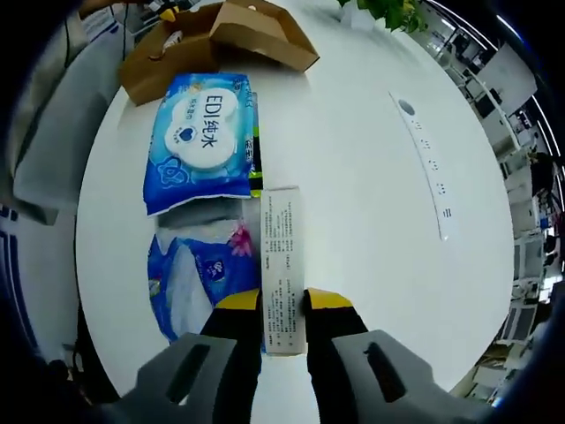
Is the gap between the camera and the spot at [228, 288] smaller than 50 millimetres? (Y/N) N
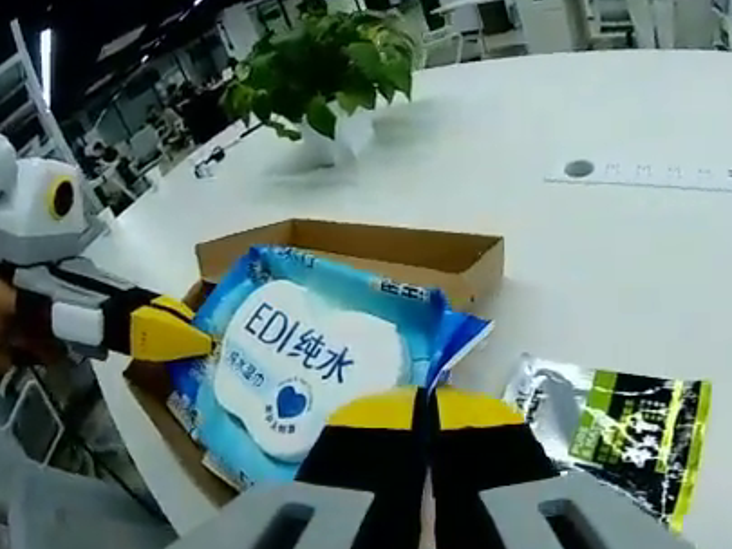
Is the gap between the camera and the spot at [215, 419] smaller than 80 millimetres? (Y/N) N
